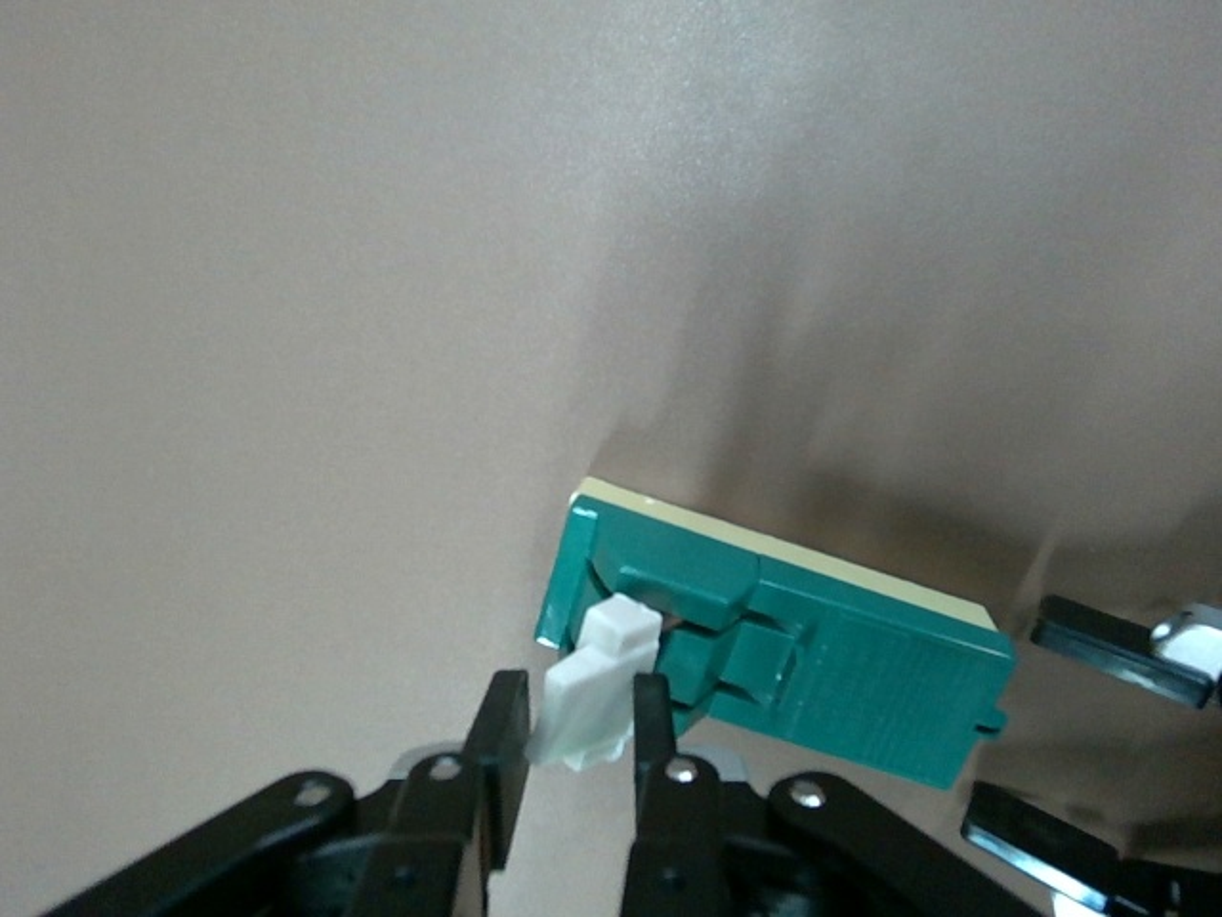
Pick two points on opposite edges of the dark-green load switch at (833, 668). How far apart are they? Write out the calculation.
Physical size ≈ 12.1 cm
Endpoints: (553, 576), (1002, 725)
Size in pixels = √((1002 - 553)² + (725 - 576)²) = 473 px
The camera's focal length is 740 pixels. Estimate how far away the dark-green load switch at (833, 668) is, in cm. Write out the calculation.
Depth = focal length × physical size / size in pixels = 740 × 12.1 / 473 = 18.9 cm
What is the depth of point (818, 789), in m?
0.108
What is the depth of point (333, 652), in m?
0.249
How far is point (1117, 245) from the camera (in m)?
0.175
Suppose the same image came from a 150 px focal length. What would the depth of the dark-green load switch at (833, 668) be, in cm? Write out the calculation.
Depth = focal length × physical size / size in pixels = 150 × 12.1 / 473 = 3.8 cm
